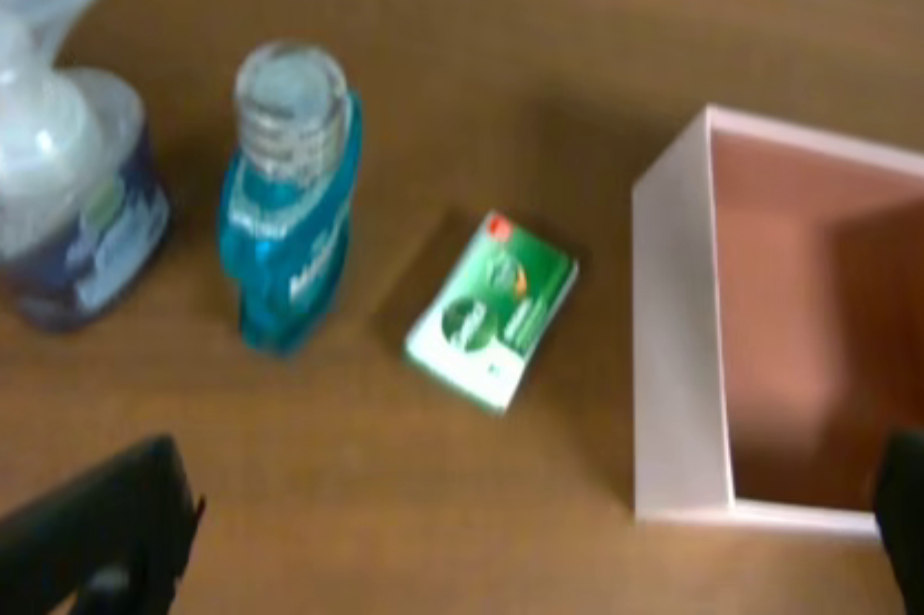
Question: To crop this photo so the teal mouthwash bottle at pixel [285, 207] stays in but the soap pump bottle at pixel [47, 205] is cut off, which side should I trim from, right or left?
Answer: left

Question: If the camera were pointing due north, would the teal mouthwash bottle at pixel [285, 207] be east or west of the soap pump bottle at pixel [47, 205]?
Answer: east

